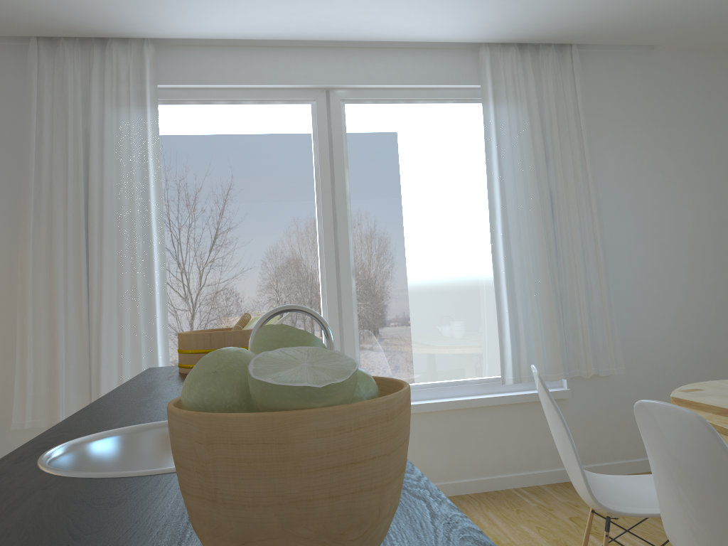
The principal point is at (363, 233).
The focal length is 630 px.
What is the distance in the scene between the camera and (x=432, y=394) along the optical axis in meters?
3.76

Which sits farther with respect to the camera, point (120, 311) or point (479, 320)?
point (479, 320)

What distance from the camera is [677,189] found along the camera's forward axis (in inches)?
163

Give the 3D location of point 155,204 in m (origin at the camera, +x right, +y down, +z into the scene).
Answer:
(-1.16, -0.16, 3.51)

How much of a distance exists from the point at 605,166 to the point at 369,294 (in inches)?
68.9

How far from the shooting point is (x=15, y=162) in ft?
11.3

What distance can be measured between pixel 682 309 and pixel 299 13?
9.84ft

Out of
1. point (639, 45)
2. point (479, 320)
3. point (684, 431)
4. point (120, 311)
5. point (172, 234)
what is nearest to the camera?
point (684, 431)

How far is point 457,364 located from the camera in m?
3.85

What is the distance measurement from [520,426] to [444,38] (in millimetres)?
2387

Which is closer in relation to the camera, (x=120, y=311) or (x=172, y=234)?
(x=120, y=311)

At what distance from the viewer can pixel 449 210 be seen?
3.95 meters

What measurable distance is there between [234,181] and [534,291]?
1.90 m

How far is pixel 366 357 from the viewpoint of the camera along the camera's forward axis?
12.3 ft

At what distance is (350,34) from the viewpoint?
367cm

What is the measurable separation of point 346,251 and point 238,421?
3.33m

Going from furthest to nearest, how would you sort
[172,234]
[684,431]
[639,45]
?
[639,45] > [172,234] > [684,431]

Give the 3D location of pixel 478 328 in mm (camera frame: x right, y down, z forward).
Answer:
(707, 587, 3897)

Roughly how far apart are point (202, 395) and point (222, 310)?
3229 mm

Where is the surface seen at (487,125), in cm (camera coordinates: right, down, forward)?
(77, -67, 393)

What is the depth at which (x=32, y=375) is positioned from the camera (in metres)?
3.27

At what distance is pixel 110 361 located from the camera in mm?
3300

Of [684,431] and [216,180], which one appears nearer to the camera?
[684,431]
